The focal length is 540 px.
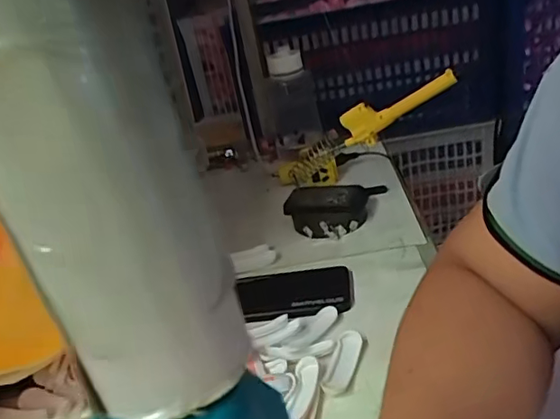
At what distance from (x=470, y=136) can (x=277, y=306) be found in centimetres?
127.6

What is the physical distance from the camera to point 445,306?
1.097 feet

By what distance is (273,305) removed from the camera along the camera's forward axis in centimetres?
56.1

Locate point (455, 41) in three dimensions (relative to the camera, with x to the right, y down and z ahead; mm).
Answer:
(485, -465, 1495)

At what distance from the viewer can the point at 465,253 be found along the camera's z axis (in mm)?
360

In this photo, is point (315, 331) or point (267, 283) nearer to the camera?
point (315, 331)

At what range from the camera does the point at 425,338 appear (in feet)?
1.044

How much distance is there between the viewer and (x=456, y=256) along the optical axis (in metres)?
0.366

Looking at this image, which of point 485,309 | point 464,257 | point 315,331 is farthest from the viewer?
point 315,331

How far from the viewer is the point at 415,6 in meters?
1.473

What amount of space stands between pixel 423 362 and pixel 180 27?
159.0 cm

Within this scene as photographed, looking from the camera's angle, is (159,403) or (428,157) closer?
(159,403)

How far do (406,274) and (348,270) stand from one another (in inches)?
2.49

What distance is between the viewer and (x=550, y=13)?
1532 mm

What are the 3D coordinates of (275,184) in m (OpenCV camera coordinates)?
(-0.006, -0.039, 0.847)

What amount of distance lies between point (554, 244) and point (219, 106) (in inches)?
70.79

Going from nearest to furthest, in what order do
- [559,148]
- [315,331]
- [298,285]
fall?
[559,148], [315,331], [298,285]

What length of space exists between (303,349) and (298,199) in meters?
0.252

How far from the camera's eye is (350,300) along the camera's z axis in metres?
0.553

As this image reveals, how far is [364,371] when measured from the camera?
47.0 centimetres

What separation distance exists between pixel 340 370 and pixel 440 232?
1.372 meters

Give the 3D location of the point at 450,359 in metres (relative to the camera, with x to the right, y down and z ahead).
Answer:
(0.092, 0.081, 0.291)
